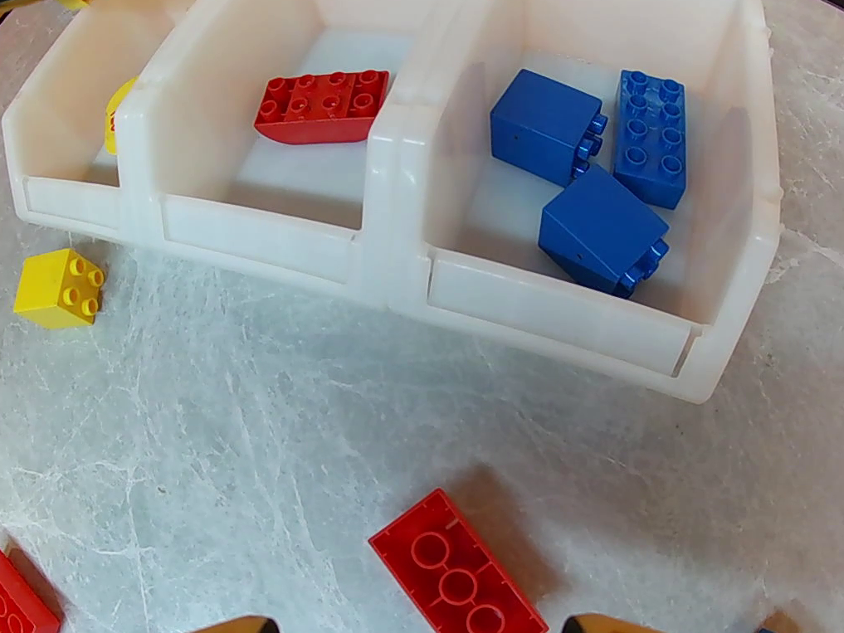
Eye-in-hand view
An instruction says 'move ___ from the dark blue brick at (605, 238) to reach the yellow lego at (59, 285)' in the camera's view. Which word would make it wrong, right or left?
right

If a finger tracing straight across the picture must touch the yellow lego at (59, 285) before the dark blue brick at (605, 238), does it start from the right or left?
left

